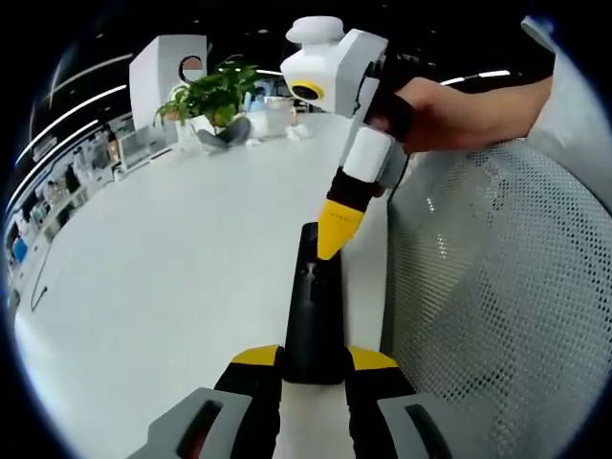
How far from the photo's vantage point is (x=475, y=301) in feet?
0.312

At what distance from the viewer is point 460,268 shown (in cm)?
12.0

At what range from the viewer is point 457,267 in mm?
123

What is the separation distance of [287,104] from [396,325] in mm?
616

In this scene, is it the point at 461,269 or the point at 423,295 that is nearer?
the point at 461,269

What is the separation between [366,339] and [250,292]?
98 mm

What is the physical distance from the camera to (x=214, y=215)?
0.792 ft

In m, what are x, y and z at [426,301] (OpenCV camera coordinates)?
(0.086, 0.044, 0.137)

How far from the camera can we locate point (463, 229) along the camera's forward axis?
0.422 feet

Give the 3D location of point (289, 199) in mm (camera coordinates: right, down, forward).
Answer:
(-37, -62, 266)

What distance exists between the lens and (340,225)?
0.442 feet

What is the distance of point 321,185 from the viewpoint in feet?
0.975

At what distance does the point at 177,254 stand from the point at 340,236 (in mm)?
180

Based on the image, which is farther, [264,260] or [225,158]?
[225,158]

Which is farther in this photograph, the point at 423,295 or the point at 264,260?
the point at 264,260

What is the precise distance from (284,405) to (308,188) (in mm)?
265

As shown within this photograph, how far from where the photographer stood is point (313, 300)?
133 mm

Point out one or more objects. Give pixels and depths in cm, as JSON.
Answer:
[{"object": "remote control", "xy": [312, 306], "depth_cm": 13.0}, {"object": "white worktop", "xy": [172, 277], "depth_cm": 16.3}]
